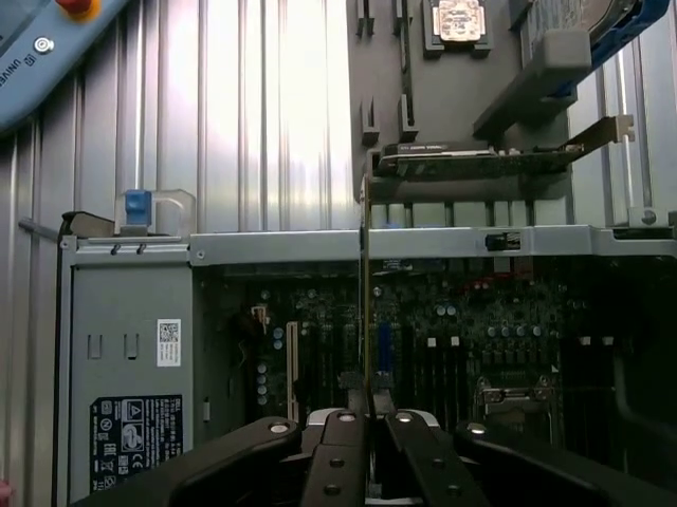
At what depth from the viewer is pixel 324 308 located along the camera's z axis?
1.225 feet

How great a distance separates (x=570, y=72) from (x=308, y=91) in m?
0.23

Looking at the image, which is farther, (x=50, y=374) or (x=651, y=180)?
(x=651, y=180)

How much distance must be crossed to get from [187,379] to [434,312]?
8.84 inches

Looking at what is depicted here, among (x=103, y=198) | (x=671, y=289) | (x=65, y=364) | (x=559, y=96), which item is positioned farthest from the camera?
(x=103, y=198)

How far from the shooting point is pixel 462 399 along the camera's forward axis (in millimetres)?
367

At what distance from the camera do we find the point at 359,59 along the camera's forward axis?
1.335 feet

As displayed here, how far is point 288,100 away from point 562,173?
0.26 metres

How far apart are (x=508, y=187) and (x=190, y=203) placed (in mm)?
294

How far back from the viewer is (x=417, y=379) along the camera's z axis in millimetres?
368

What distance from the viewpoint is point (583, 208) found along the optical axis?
404mm

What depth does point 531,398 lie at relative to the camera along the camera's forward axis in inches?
14.47

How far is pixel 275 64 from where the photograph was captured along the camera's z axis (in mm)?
408

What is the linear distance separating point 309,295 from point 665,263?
0.26 metres

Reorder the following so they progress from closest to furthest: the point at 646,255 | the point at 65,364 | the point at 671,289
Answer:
the point at 65,364
the point at 646,255
the point at 671,289

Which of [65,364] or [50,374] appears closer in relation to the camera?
[65,364]

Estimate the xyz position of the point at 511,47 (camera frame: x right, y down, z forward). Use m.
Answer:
(0.172, -0.210, 0.408)

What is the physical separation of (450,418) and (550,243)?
7.98 inches

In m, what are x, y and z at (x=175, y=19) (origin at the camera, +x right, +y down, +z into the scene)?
(-0.162, -0.239, 0.411)

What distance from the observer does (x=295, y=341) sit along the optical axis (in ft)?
1.17

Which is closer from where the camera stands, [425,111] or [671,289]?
[671,289]

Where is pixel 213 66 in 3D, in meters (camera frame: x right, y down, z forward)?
(-0.122, -0.190, 0.407)

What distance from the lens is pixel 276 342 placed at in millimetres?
363
